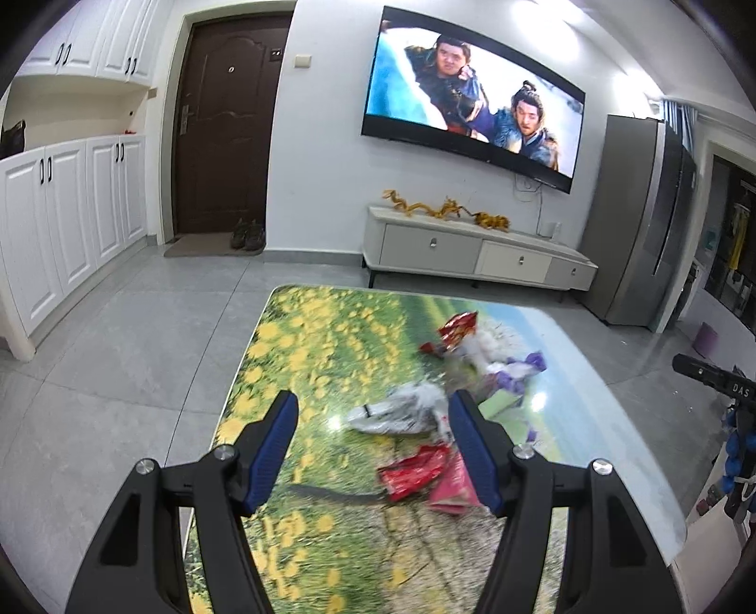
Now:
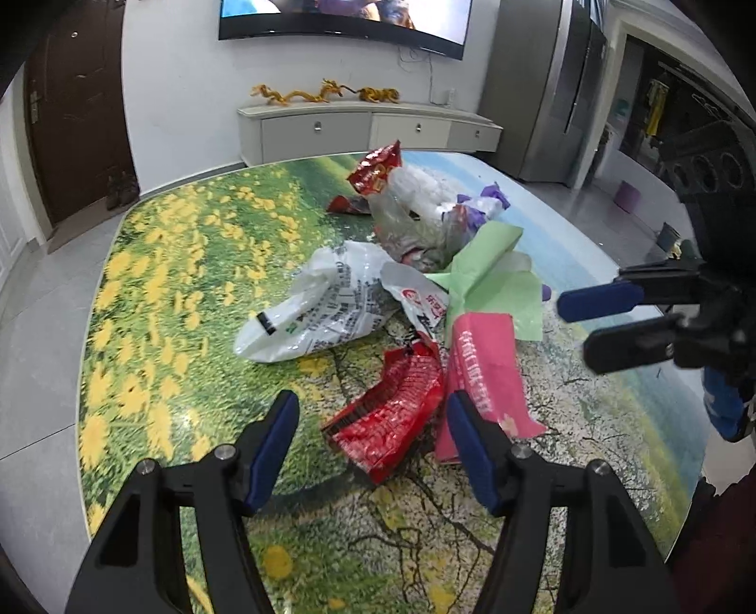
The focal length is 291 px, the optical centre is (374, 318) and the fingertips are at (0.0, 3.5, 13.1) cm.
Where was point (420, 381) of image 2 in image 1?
[434, 463]
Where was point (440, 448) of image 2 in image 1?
[431, 498]
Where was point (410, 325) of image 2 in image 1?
[440, 435]
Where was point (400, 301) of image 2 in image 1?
[439, 421]
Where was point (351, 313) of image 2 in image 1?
[412, 420]
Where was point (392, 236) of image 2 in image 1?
[453, 380]
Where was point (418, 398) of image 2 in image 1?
[429, 470]
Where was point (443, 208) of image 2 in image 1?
[492, 367]
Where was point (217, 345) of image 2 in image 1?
[332, 411]
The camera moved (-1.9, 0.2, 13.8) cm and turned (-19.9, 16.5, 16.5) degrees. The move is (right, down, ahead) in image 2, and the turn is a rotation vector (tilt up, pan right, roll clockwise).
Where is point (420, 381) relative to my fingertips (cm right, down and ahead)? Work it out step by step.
Same point in image 1: (434, 463)
Lens distortion: too large to triangulate
Depth by eye ≈ 13.1 cm
Right of the camera = (x − centre x) × depth / focal length = (420 − 374) × 13.1 / 291 = 2.1 cm
Down from the camera = (y − centre y) × depth / focal length = (381 − 318) × 13.1 / 291 = 2.8 cm
From the fingertips = (right, down, depth) − fingertips = (2.1, 2.8, 13.1) − (0.0, 3.5, 13.1) = (2.1, -0.7, 0.0) cm
If I closed now, would that point be between the fingertips? maybe
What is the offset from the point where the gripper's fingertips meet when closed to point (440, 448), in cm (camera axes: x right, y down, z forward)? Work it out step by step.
Same point in image 1: (431, 498)
Lens distortion: too large to triangulate
Depth by eye ≈ 12.3 cm
Right of the camera ≈ 3.1 cm
Down from the camera ≈ 6.1 cm
From the fingertips = (right, down, depth) − fingertips = (3.1, 6.1, 12.3) − (0.0, 3.5, 13.1) = (3.1, 2.6, -0.8) cm
If I closed now, would that point be between the fingertips? no
